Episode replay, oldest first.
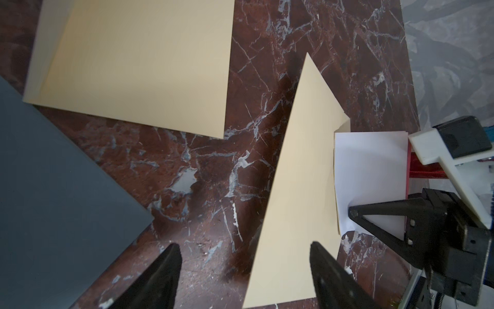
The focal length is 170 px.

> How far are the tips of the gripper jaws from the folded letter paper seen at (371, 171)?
19.8 cm
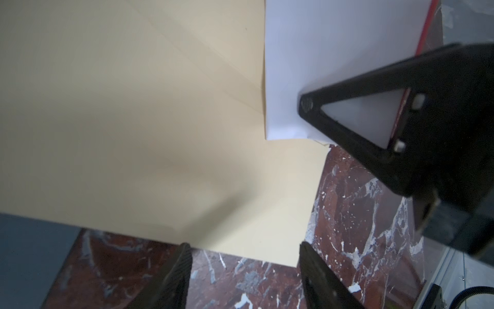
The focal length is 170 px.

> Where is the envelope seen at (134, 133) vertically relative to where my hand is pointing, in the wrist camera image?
up by 5.6 cm
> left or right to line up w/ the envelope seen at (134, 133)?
left
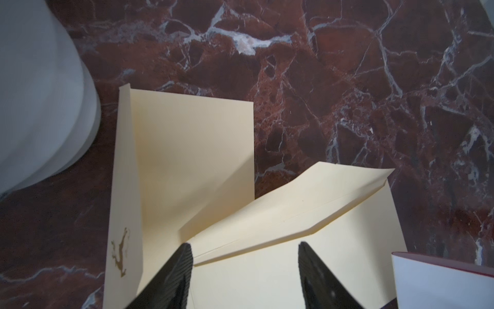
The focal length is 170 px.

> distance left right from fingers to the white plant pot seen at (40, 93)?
left by 8.0 cm
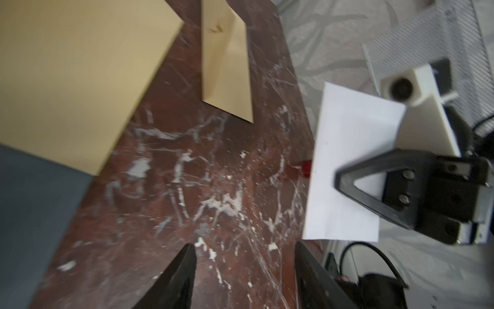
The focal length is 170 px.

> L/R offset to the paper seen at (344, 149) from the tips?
right by 8.6 cm
